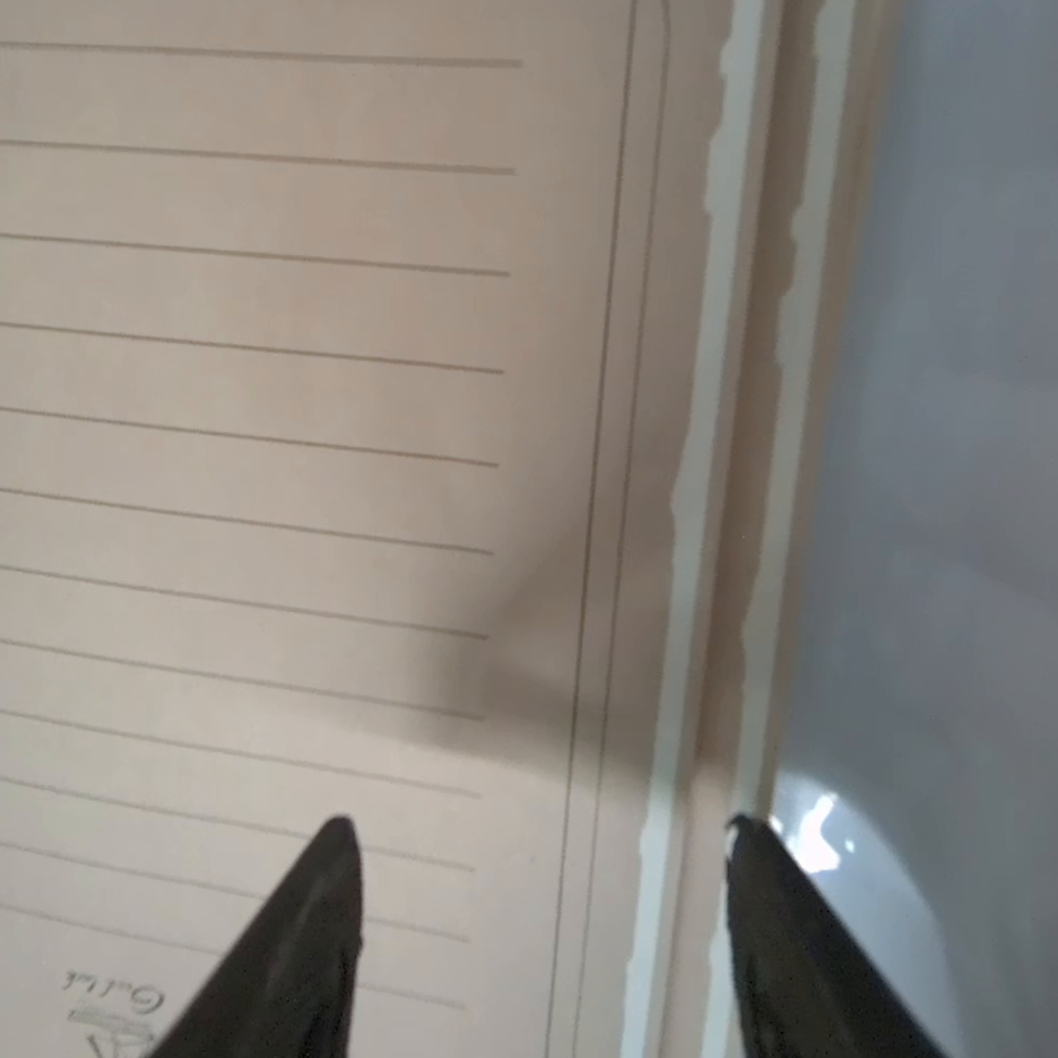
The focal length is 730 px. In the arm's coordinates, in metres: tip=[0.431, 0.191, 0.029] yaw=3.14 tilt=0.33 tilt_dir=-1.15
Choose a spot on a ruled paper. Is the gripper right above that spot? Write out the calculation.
Ruled paper: pixel (140, 140)
Where the gripper would land: (554, 795)
Offset right in the picture ~ -0.056 m
Offset up in the picture ~ 0.085 m
Picture right, in the arm's axes = (cos(yaw), sin(yaw)) = (cos(3.14), sin(3.14)) = (-1.000, 0.002)
Picture up, in the arm's axes = (-sin(yaw), cos(yaw)) = (-0.002, -1.000)
Move = offset right * picture right + offset up * picture up = -0.056 * (-1.000, 0.002) + 0.085 * (-0.002, -1.000) = (0.056, -0.085) m
Target = tip + move = (0.431, 0.191) + (0.056, -0.085) = (0.487, 0.106) m
Length of the move = sqrt(0.056**2 + (-0.085)**2) = 0.102 m
Lined up (within 0.02 m)? 0.102 >= 0.02, so no
